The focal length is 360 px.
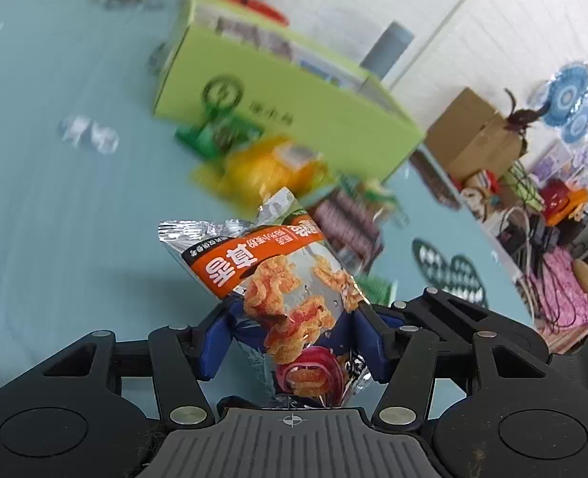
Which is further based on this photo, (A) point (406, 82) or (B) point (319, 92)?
(A) point (406, 82)

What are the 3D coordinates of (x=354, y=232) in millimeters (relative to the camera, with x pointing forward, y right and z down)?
(282, 48, -5)

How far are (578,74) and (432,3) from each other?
76.7 cm

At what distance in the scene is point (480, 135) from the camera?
0.862m

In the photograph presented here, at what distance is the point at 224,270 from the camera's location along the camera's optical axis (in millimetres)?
131

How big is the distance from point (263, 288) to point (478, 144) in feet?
3.197

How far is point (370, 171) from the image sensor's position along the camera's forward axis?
400mm

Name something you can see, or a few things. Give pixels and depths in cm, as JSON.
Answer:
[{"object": "foil snack bag", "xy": [280, 292], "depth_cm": 12.9}, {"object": "open lime-green box", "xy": [290, 106], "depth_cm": 30.9}, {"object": "teal tablecloth", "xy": [4, 216], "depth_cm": 15.1}]

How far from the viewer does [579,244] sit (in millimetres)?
2164

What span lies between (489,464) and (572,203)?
194.4 cm

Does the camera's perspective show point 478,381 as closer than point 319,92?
Yes

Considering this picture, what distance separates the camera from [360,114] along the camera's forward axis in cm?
33.2

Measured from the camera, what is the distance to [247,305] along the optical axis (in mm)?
123

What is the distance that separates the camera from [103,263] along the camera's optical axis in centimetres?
17.6

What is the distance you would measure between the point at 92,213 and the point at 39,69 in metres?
0.180

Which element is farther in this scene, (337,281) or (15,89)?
(15,89)

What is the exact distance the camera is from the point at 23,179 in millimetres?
172

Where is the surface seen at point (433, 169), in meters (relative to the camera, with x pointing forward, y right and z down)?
(0.624, 0.263, -0.130)
